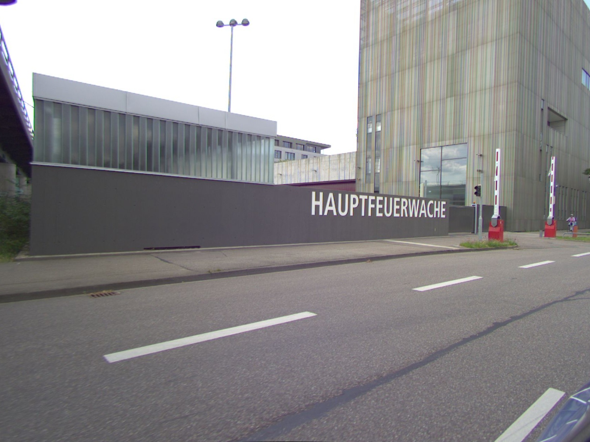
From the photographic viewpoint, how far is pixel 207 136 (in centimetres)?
1305

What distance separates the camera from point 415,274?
9632 mm

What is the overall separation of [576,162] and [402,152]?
2149cm

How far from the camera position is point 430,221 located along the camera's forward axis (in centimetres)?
2301

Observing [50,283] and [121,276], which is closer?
[50,283]

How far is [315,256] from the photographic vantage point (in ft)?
38.5

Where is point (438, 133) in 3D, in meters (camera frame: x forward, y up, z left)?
(37.36, 8.58, -14.56)

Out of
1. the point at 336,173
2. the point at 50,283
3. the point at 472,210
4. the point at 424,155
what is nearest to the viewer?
the point at 50,283

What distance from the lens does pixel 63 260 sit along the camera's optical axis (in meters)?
9.55

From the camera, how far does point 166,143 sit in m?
12.1

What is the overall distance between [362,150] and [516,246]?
27877mm

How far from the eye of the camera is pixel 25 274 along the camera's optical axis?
7709mm

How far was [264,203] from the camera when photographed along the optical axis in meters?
14.7

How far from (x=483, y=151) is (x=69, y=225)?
34128mm

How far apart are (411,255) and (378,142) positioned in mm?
31101

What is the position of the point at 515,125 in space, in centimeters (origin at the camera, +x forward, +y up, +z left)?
(3201, 795, -1909)

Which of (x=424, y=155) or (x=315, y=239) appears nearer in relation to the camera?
(x=315, y=239)

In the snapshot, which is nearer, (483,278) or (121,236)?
(483,278)

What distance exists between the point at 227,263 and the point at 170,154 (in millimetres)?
4600

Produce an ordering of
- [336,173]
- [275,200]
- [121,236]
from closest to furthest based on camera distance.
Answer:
[121,236] → [275,200] → [336,173]

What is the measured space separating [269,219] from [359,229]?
18.6ft

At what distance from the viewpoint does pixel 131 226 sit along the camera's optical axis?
1140cm

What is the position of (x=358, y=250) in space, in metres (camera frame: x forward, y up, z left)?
(13.94, -1.08, -2.39)
